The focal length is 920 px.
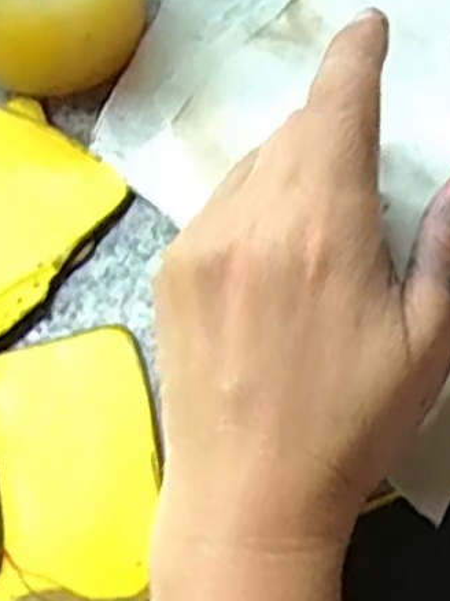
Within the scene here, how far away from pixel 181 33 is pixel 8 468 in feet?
0.58

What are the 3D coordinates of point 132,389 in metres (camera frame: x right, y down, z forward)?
(-0.030, 0.029, 0.299)

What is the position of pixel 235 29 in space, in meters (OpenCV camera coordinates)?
(0.004, -0.104, 0.357)

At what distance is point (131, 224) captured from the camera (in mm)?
330

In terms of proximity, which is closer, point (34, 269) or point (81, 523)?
point (81, 523)

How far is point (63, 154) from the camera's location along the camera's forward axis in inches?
13.41

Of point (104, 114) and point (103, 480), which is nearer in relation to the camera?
point (103, 480)

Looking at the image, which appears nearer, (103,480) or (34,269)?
(103,480)

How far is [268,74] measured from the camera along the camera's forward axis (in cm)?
33.8

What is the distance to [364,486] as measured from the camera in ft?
0.79

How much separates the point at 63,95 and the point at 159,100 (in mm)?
39

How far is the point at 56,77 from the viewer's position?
34.7cm

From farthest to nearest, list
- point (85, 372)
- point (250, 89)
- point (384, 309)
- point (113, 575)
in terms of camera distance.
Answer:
point (250, 89) > point (85, 372) > point (113, 575) > point (384, 309)

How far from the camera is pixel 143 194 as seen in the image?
1.093 ft

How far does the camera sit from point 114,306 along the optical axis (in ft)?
1.04

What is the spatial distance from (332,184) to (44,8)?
5.49 inches

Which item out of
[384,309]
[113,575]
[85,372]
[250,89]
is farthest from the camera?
[250,89]

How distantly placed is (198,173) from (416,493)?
0.14 meters

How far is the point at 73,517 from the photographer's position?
0.919 ft

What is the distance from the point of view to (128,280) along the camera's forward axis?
321 millimetres

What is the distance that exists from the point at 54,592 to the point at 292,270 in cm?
11.7

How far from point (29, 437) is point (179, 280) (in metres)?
0.08

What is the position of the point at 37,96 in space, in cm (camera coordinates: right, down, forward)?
(-7.0, -7.6, 35.8)
